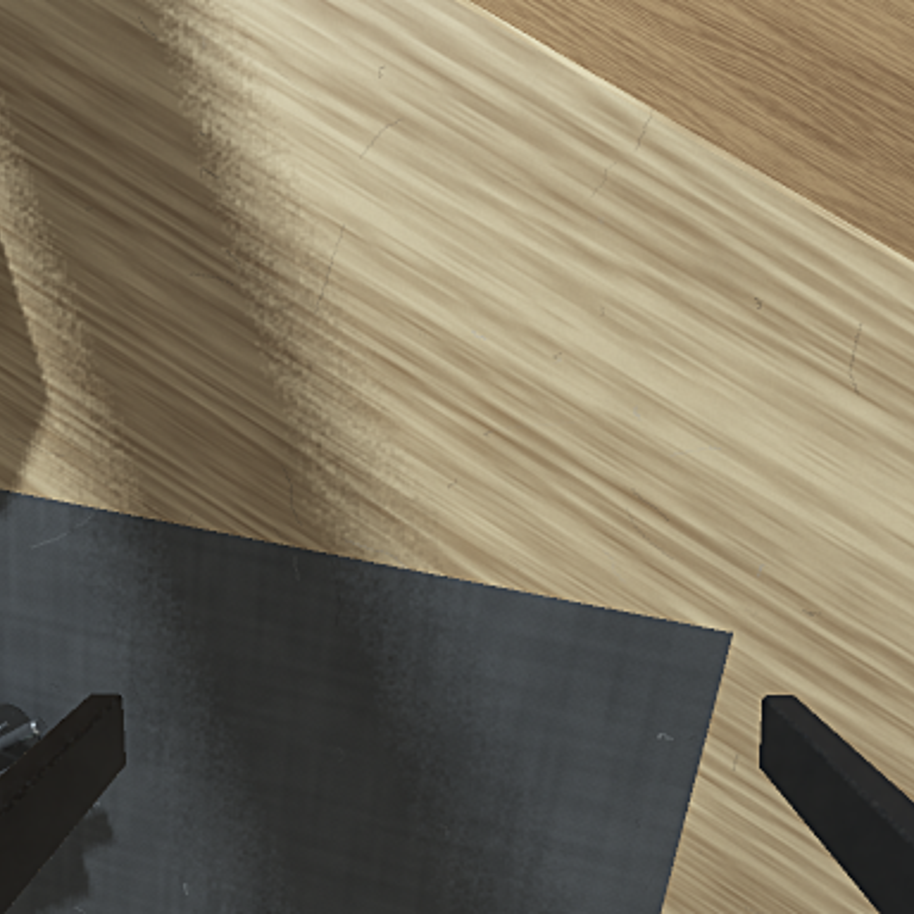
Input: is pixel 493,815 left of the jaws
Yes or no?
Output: no
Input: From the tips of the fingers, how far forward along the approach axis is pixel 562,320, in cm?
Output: Close to 7.5 cm.
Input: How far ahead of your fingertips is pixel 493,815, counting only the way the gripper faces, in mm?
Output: It's 93 mm.
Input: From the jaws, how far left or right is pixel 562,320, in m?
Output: 0.030 m to the right, roughly.
